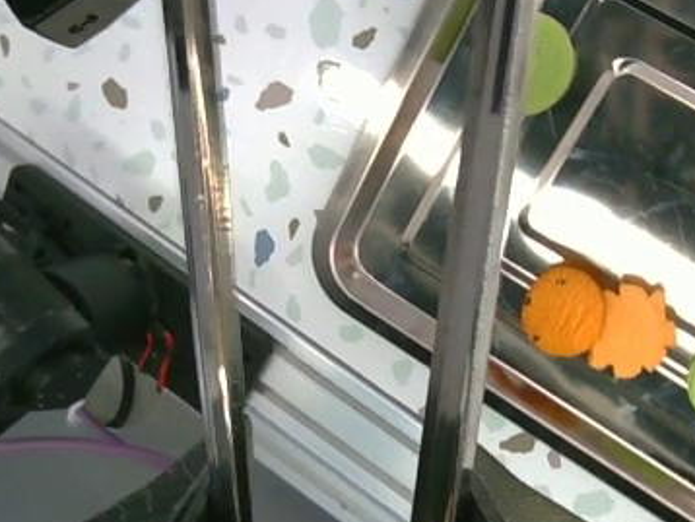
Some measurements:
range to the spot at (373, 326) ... 402 mm.
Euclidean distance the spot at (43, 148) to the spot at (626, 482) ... 384 mm.
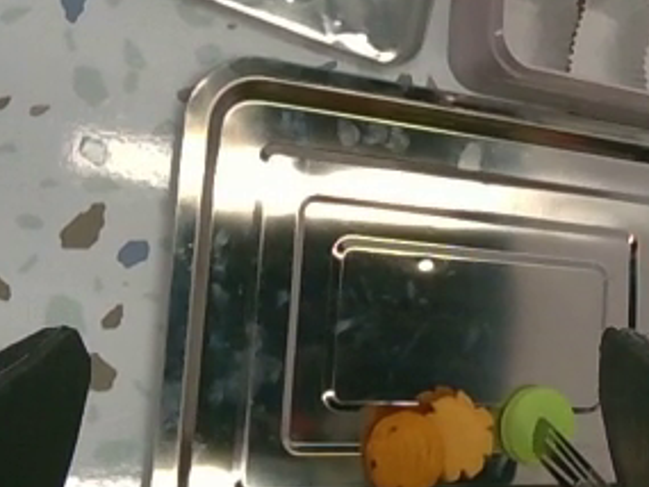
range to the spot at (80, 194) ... 420 mm.
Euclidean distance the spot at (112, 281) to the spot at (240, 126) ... 98 mm.
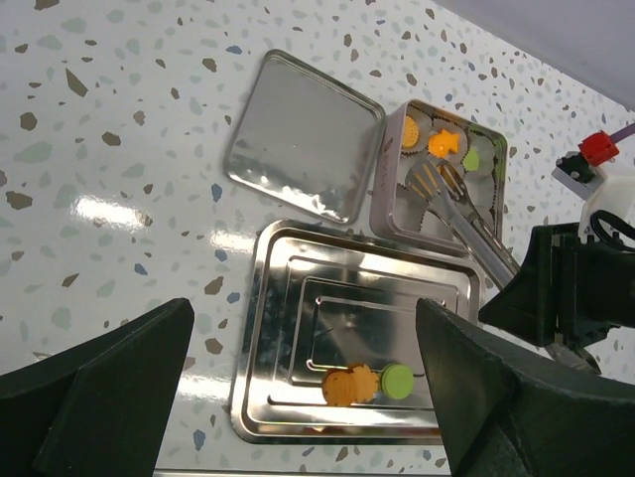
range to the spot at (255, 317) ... 443 mm.
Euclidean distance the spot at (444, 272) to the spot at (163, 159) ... 402 mm.
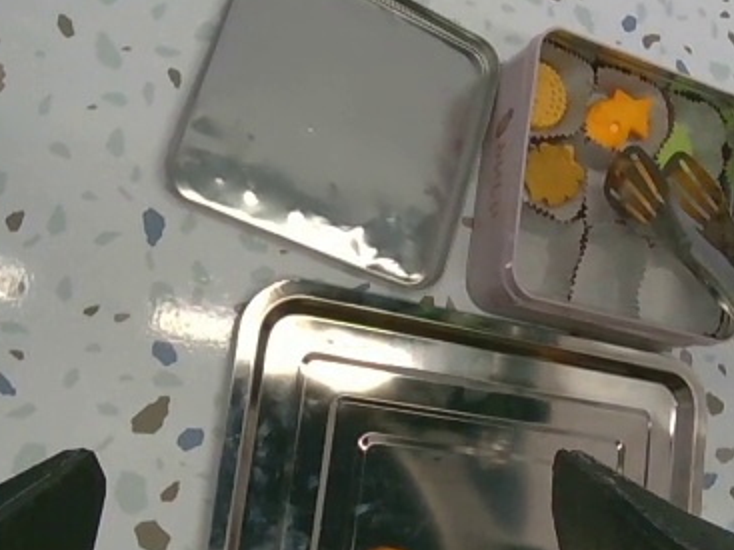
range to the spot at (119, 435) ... 424 mm.
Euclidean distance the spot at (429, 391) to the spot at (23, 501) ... 396 mm.
